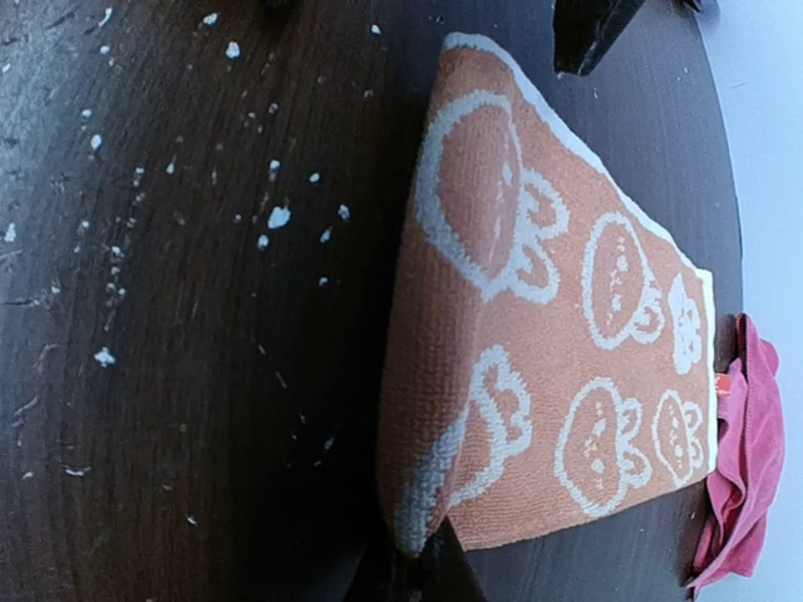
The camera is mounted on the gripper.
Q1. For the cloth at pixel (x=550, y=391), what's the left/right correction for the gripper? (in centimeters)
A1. Right 4.0 cm

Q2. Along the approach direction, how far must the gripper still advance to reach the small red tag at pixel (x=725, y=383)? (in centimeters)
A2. 13.7 cm

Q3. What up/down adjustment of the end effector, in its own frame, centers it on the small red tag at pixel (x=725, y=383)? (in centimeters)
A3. Down 6.7 cm

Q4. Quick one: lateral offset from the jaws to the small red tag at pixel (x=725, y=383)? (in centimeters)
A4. Right 22.7 cm

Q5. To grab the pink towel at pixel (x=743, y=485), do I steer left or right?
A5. Right

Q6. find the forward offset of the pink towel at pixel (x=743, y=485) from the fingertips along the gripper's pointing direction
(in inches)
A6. 4.8 in

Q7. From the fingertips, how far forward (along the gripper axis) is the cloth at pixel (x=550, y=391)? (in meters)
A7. 0.036 m

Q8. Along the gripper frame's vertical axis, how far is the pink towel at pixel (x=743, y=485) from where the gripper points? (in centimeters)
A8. Down 17.6 cm

